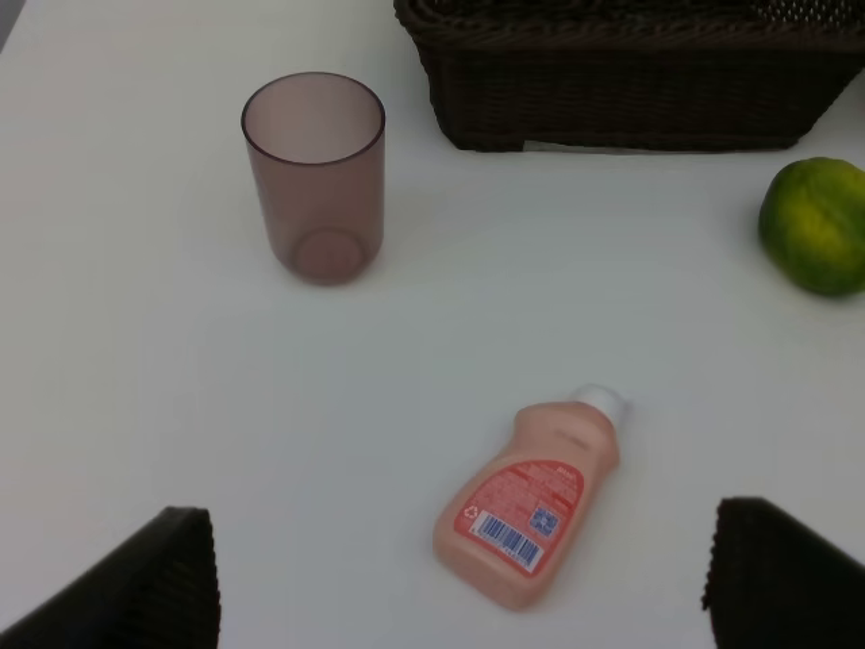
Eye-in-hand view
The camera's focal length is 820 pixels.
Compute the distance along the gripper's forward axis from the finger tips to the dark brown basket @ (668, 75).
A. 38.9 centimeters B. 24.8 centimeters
A
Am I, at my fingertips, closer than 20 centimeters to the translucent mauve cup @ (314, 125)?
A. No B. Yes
A
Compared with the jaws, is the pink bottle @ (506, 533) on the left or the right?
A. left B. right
B
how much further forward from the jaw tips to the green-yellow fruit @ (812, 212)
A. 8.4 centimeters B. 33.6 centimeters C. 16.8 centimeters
B
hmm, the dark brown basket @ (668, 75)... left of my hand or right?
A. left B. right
B
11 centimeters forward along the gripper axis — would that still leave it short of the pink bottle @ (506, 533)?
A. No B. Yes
B
